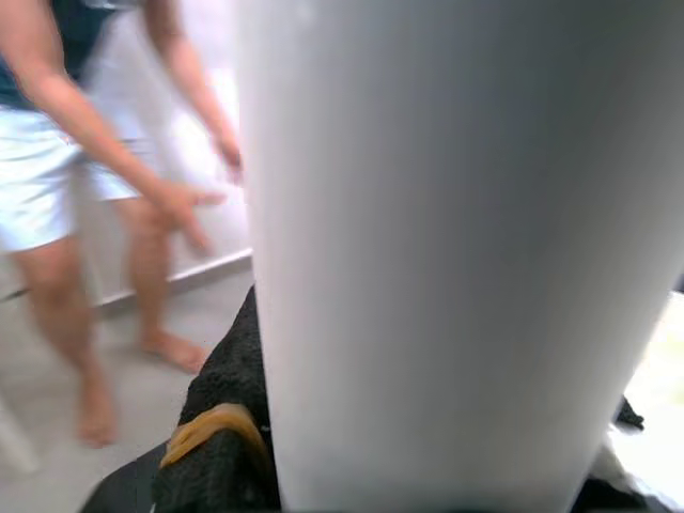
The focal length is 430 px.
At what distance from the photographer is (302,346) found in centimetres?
5.8

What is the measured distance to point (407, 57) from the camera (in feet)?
0.137

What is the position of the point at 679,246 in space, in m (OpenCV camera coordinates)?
(0.039, 0.000, 0.049)

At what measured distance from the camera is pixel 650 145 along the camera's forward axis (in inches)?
1.70

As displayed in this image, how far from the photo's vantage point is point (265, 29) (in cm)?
4.6

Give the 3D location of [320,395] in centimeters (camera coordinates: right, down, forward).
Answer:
(-0.3, 2.0, 5.8)

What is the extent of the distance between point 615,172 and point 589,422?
0.035 metres

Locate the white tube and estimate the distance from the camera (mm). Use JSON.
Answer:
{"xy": [450, 247], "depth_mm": 46}

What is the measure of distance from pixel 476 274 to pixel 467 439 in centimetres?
2.3

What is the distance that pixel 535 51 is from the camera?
0.041m

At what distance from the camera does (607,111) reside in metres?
0.042

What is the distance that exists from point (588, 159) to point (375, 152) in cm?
2.1

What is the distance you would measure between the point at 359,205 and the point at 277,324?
23mm

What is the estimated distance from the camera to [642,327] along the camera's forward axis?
0.178 feet

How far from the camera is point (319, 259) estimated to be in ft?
0.169

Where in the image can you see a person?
(39, 182)
